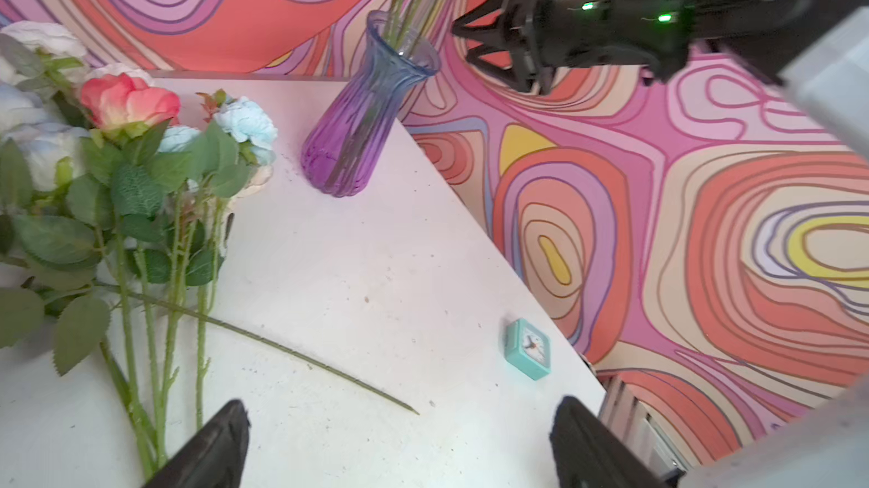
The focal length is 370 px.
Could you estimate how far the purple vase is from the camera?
48.8 centimeters
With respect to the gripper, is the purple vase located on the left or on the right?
left
